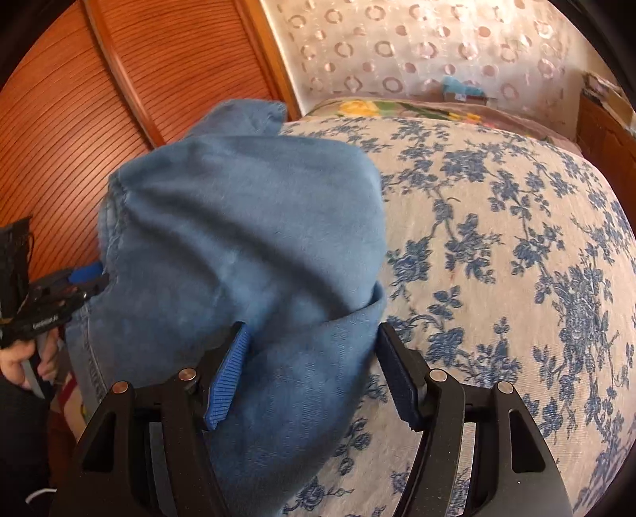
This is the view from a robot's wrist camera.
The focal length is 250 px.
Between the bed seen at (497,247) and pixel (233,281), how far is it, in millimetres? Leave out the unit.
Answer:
167
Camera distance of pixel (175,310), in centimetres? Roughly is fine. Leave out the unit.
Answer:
12
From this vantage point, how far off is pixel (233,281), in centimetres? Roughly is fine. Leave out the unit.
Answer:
12
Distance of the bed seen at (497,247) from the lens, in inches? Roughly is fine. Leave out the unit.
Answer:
5
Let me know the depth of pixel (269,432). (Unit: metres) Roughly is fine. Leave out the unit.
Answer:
0.08
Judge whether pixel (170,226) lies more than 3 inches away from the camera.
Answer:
yes
